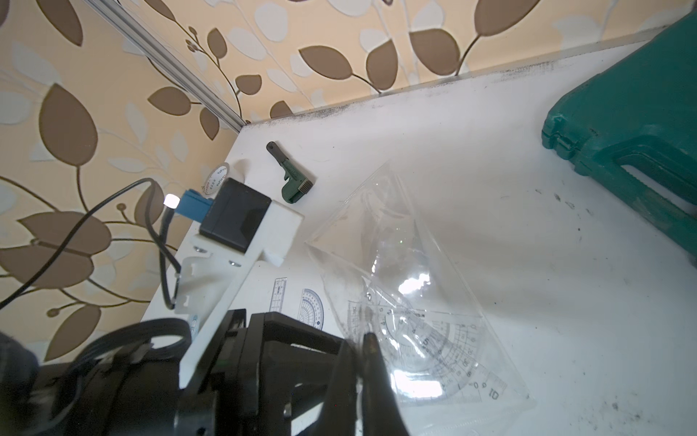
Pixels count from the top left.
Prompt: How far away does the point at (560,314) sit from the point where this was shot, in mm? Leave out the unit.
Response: 237

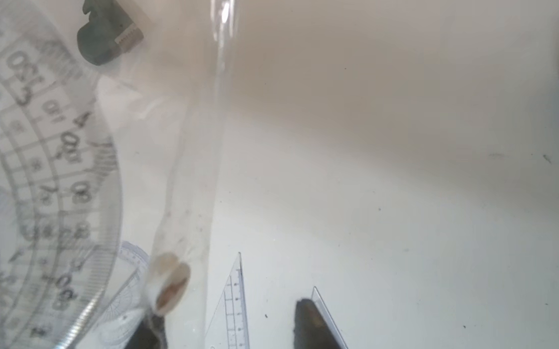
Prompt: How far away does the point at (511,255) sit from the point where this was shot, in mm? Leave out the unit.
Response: 285

